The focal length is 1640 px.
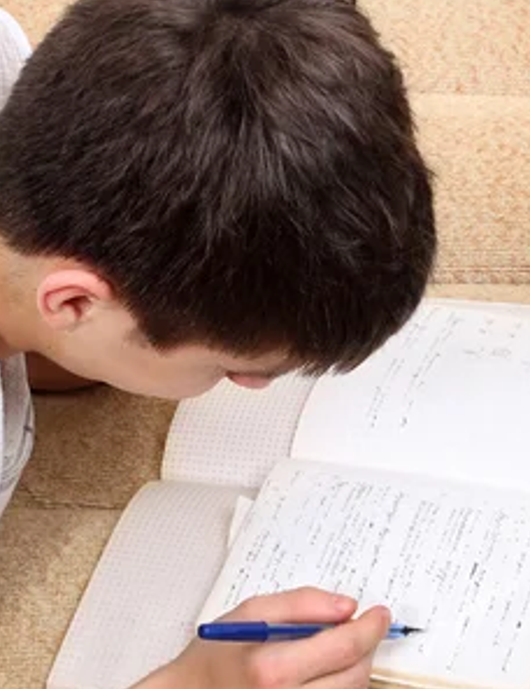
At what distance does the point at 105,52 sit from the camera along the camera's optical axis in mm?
965

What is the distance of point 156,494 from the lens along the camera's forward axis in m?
1.31

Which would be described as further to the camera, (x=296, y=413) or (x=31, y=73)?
(x=296, y=413)

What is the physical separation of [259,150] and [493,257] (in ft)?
2.06

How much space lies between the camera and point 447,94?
5.43ft

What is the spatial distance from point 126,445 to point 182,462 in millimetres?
72

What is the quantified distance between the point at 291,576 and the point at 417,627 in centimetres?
11

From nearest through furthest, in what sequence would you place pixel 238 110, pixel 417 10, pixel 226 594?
pixel 238 110 < pixel 226 594 < pixel 417 10

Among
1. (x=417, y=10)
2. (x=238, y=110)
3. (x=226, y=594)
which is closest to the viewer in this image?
(x=238, y=110)

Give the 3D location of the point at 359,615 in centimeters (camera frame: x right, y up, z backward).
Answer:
(6, -18, -112)

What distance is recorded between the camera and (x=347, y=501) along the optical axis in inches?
48.4

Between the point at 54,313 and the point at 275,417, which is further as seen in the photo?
the point at 275,417

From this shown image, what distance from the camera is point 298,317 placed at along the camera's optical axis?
968mm

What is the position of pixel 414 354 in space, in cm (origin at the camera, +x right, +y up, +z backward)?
(12, -1, -136)

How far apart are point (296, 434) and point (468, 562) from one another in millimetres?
208

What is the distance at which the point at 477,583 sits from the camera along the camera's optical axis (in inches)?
45.0

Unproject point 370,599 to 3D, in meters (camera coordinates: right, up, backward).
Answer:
(0.07, -0.18, -1.14)

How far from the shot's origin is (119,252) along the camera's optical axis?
3.14 feet

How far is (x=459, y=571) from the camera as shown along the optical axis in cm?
115

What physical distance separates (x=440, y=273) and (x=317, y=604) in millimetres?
518

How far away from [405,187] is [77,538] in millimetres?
481

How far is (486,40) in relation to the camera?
173 cm
